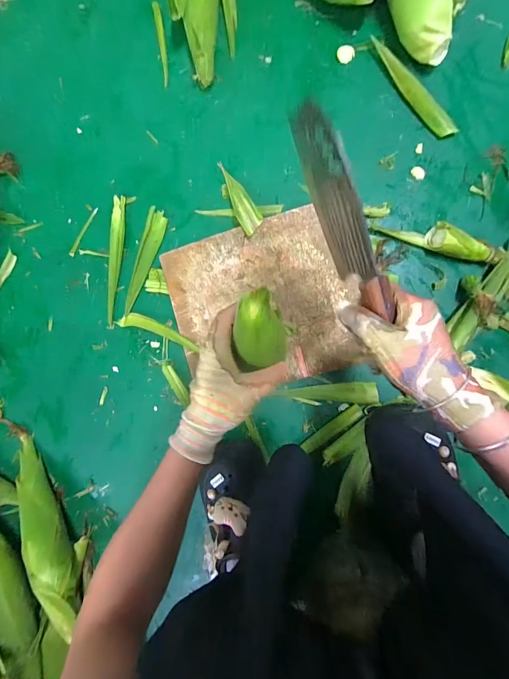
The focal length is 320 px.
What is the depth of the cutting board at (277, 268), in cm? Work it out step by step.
Edge pixels: (182, 334), (345, 283)
Real span ~ 27.6 cm
Span in pixels = sqrt((345 - 182)**2 + (334 - 283)**2) = 171 px
Depth = focal length * real span / span in pixels = 320 * 27.6 / 171 = 51.6 cm
